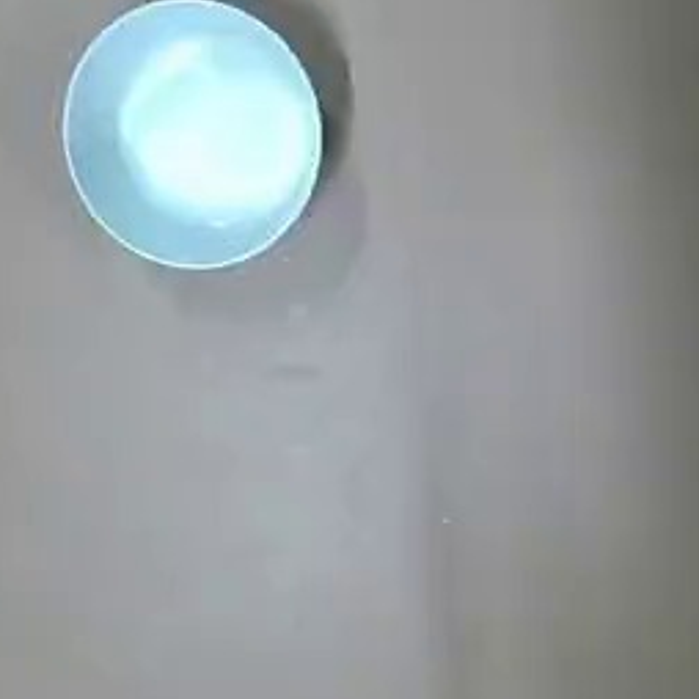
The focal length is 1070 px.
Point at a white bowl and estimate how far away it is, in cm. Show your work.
Location: (194, 127)
Opposite edges: (61, 133), (323, 133)
Size in the image = 323 − 61 = 262 px
True size ≈ 12.2 cm
Depth = focal length × true size ÷ size in the image = 1070 × 12.2 ÷ 262 = 49.8 cm
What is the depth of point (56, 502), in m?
0.584
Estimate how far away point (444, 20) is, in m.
0.499
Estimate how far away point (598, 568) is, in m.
0.563
